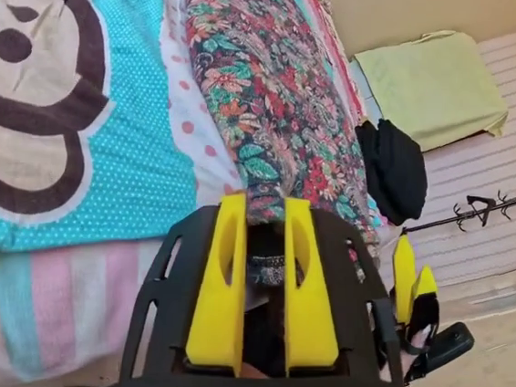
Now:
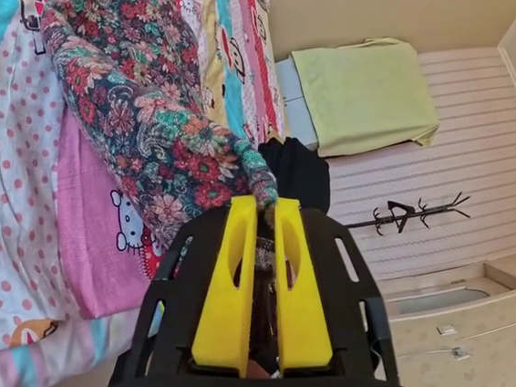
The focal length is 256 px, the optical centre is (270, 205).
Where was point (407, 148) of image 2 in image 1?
[481, 139]
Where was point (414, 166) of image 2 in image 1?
[489, 158]
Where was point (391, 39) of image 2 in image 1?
[447, 31]
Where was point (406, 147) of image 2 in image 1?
[480, 138]
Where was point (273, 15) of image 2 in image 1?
[336, 18]
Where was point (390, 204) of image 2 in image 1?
[470, 199]
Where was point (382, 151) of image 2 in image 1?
[456, 146]
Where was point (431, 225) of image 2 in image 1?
[513, 218]
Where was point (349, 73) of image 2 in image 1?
[415, 68]
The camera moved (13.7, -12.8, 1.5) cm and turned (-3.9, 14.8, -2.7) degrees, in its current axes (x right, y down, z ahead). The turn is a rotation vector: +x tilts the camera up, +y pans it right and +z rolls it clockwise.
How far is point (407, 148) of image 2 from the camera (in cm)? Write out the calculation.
In image 1: (481, 139)
Lens distortion: too large to triangulate
Depth by eye: about 249.5 cm
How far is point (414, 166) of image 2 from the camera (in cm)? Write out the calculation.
In image 1: (489, 158)
Lens distortion: too large to triangulate
Depth by eye: about 248.8 cm
